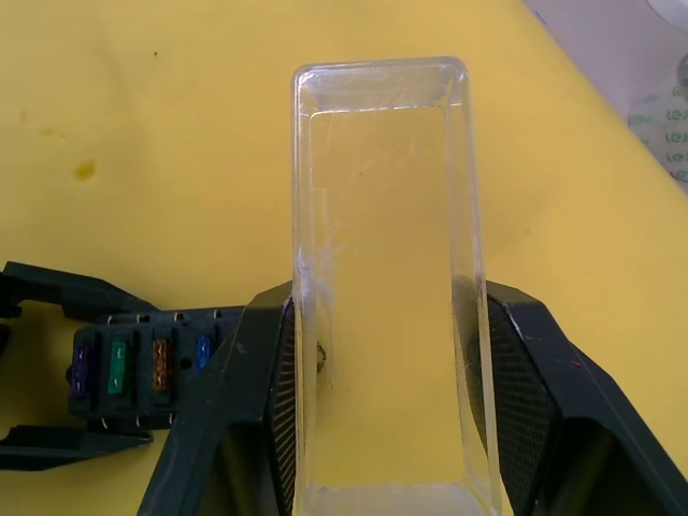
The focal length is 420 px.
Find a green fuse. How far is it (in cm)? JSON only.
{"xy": [118, 360], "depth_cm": 16.4}
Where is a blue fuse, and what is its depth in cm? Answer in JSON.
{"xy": [204, 344], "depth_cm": 16.8}
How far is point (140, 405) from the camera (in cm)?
16.4
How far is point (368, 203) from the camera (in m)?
0.096
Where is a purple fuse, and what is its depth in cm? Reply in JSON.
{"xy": [80, 359], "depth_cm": 16.4}
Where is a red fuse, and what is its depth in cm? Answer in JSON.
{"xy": [161, 344], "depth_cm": 16.7}
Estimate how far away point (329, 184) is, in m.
0.096
